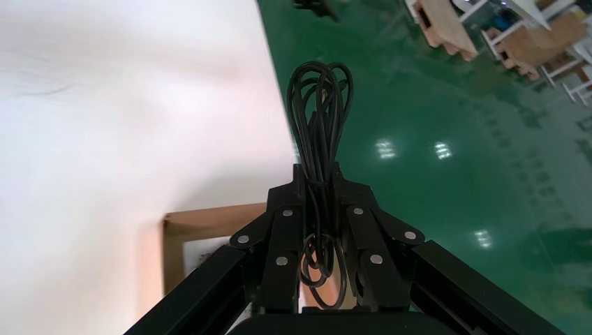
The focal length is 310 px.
1. Do you have the box in sight?
yes
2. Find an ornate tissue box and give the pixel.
not visible
3. From where this photo was taken, how far away is the spot at pixel <191, 90> in inches?
about 17.5 inches
4. For this image, determine the depth of the spot at pixel <475, 116>. [inches]
about 113.6 inches
